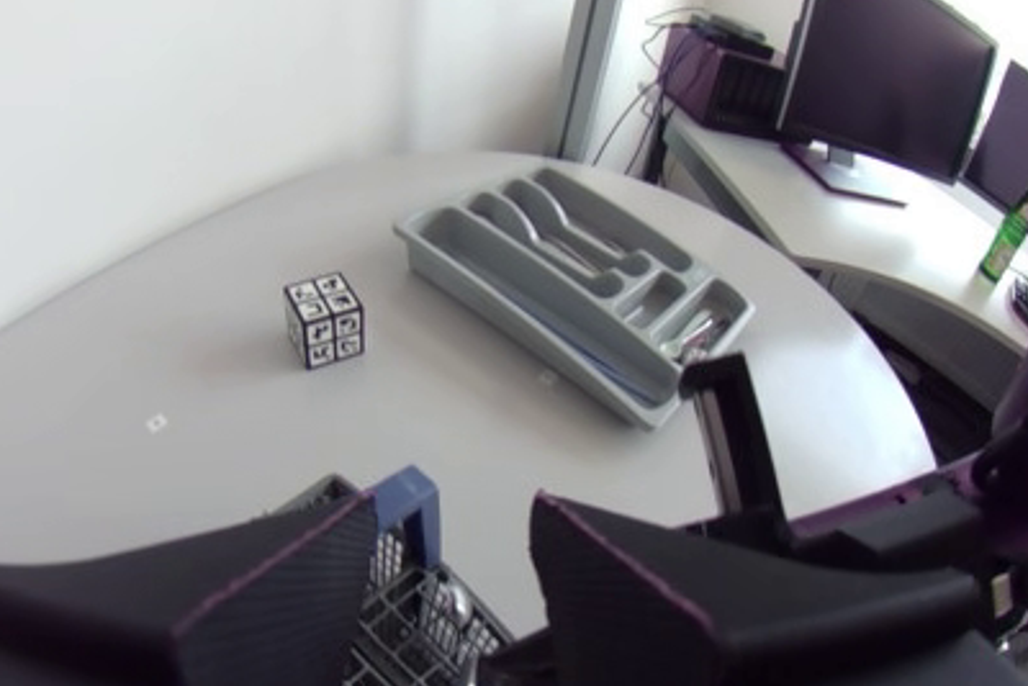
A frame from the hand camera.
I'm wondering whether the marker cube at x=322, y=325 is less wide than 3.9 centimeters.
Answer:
No.
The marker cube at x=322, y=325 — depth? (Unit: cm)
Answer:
Around 52.1 centimeters.
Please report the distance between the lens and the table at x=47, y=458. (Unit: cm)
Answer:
Looks like 43.7 centimeters.
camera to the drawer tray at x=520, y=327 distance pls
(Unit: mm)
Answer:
It's about 565 millimeters away.
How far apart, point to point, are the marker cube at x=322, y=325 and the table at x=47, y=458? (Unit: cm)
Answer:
Best guess: 29.5 centimeters.
